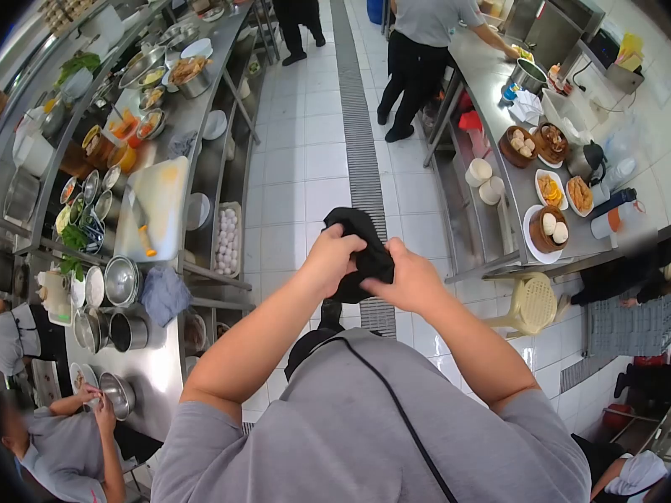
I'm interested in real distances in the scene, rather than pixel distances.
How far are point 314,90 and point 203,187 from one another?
1357 millimetres

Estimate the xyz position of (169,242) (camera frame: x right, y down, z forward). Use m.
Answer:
(-0.548, -0.028, 0.726)

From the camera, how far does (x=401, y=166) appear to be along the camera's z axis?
1.650 meters

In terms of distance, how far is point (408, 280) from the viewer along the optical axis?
15.65 inches

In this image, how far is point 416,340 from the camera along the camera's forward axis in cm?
142.5

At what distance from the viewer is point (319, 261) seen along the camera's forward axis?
36.2cm

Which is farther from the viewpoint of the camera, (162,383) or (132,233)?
(132,233)

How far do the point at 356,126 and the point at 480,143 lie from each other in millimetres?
1037

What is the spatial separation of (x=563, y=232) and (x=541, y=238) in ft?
0.274

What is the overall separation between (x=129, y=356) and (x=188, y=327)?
12.53 inches

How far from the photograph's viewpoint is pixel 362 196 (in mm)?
1643

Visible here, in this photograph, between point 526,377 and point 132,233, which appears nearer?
point 526,377

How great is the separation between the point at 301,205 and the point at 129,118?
45.25 inches

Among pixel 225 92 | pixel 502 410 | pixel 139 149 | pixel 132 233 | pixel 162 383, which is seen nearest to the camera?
pixel 502 410

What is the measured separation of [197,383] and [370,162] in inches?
65.73

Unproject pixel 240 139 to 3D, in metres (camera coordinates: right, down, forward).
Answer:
(-0.679, -0.786, 1.617)

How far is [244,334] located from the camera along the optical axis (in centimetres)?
33.0

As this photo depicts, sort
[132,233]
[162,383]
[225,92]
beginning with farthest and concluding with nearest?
[225,92] → [132,233] → [162,383]

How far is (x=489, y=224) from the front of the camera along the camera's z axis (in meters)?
1.033

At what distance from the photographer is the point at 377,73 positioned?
1.869m

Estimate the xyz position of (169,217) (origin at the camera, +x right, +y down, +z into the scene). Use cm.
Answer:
(-56.6, -11.3, 74.0)

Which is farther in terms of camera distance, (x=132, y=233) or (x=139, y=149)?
(x=139, y=149)

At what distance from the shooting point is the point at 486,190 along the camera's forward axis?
0.993m
